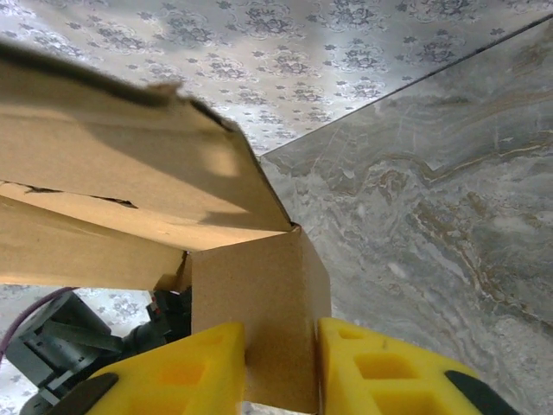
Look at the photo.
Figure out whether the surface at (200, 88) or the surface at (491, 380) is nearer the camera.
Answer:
surface at (491, 380)
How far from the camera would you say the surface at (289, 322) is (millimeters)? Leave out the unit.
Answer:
86
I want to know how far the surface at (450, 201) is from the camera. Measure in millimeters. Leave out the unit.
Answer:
397
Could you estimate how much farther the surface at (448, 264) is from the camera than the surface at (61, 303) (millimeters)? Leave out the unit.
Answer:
71
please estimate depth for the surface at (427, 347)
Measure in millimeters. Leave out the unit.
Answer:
407
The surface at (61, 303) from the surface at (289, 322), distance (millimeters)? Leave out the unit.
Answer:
321
